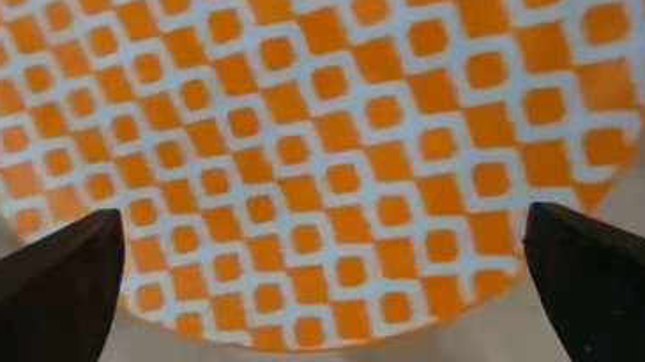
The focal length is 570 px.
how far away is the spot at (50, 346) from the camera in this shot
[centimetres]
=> 7.7 cm
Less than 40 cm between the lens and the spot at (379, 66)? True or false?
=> True
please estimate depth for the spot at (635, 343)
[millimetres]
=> 85 mm
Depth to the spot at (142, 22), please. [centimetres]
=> 16.6 cm
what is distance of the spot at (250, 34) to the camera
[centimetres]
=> 16.0 cm
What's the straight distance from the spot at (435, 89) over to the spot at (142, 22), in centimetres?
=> 8.8 cm
